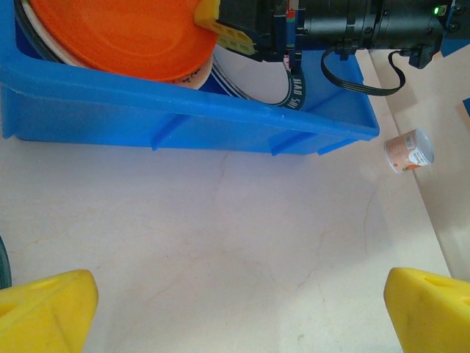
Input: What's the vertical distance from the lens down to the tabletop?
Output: Roughly 22.3 cm
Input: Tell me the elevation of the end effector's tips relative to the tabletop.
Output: Roughly 14.5 cm
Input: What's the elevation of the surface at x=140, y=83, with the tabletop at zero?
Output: Roughly 9.7 cm
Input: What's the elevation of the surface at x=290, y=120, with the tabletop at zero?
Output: Roughly 9.7 cm
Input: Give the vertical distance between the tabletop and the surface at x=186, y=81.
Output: Roughly 3.9 cm
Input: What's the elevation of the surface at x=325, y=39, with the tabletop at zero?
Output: Roughly 13.3 cm
